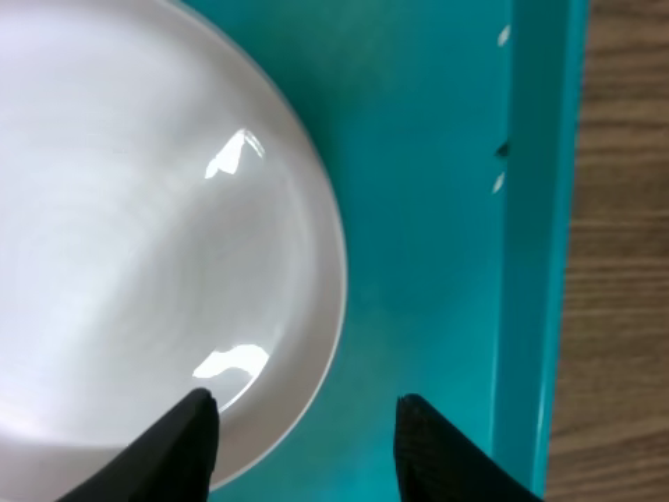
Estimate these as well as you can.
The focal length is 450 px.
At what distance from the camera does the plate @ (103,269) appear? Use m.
0.160 m
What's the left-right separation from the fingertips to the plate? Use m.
left: 0.072 m
